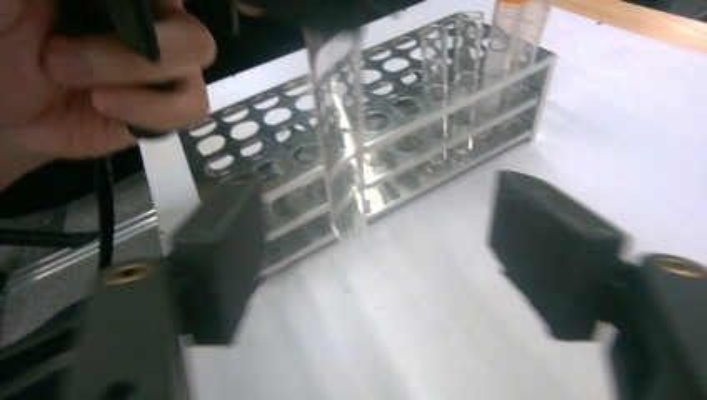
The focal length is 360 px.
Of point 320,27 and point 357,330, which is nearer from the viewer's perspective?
point 320,27

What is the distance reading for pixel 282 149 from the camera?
217 millimetres

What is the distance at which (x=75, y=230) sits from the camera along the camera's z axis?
1.153m

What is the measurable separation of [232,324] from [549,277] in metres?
0.071

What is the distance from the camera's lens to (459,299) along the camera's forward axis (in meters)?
0.215

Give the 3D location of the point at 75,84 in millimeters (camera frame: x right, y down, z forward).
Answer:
(-104, -43, 135)

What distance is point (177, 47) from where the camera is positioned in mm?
143

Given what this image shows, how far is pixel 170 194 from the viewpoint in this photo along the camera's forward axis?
12.53 inches

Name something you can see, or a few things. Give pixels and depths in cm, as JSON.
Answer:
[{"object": "metal rack", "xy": [401, 125], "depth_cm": 21.6}]

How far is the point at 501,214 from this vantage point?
0.097m

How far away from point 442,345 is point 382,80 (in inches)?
6.77

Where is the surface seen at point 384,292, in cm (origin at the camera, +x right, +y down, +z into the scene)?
(1.9, 5.8, 22.5)

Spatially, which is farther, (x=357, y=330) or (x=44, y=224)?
(x=44, y=224)

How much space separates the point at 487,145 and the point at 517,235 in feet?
0.656

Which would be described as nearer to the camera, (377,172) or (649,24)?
(377,172)

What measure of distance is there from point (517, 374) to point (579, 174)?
15.5 centimetres

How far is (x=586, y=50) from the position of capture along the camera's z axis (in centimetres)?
36.2

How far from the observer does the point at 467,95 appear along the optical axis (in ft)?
0.738
